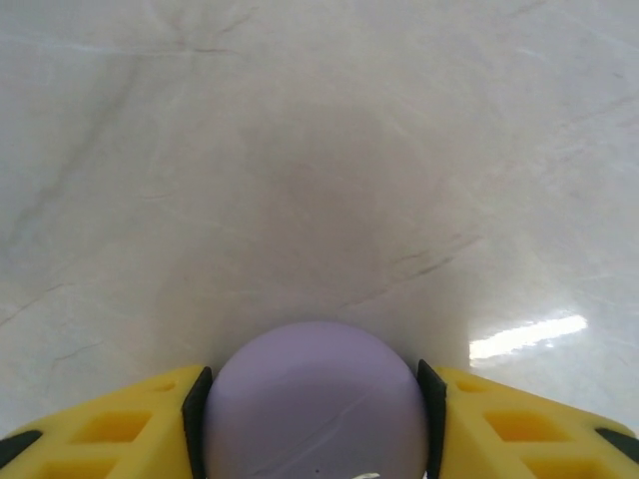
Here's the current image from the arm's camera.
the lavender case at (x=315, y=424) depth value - 7.0 centimetres.
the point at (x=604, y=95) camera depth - 8.2 centimetres.
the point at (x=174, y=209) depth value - 8.6 centimetres.
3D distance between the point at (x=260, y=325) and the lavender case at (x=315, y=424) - 2.9 centimetres.
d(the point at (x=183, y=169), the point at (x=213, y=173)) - 0.6 centimetres.
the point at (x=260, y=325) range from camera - 9.2 centimetres.
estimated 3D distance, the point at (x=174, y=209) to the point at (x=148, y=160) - 1.2 centimetres.
